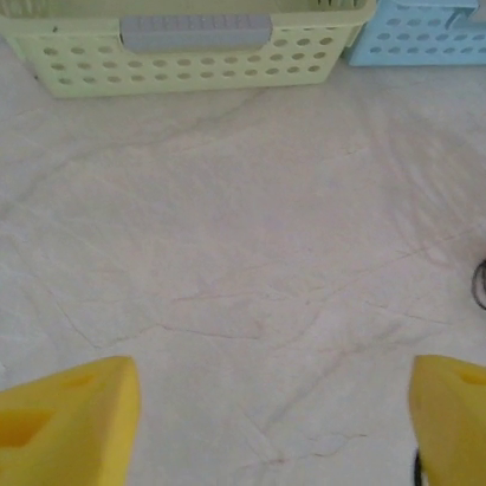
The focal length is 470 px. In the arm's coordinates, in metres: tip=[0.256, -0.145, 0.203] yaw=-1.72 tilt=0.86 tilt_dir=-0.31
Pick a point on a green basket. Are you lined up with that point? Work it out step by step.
Green basket: pixel (77, 66)
Spot straight below the gripper: (213, 389)
Offset right in the picture ≈ -0.089 m
Offset up in the picture ≈ 0.174 m
Picture right, in the arm's axes = (cos(yaw), sin(yaw)) = (cos(-1.72), sin(-1.72)) = (-0.149, -0.989)
Picture up, in the arm's axes = (-sin(yaw), cos(yaw)) = (0.989, -0.149)
Move = offset right × picture right + offset up × picture up = -0.089 × (-0.149, -0.989) + 0.174 × (0.989, -0.149) = (0.185, 0.062) m
New position = tip + move = (0.256, -0.145) + (0.185, 0.062) = (0.441, -0.083) m
Length of the move = √(0.185² + 0.062²) = 0.195 m
Lined up (within 0.02 m)? 0.195 ≥ 0.02, so no
